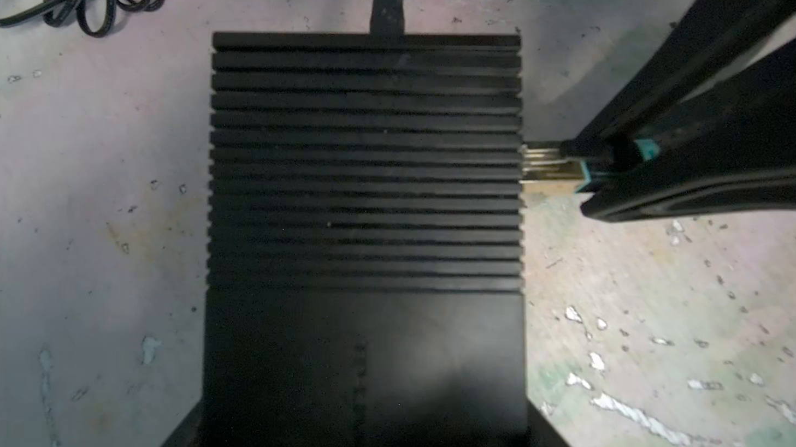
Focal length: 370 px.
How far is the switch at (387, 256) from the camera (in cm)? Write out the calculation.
True size ≈ 6.3 cm
Opposite edges: (209, 256), (520, 257)
Size in pixels = √((520 − 209)² + (257 − 256)²) = 311 px
Distance = focal length × true size / size in pixels = 370 × 6.3 / 311 = 7.5 cm
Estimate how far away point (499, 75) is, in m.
0.078
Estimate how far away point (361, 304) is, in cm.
7.4
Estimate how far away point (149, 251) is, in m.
0.133
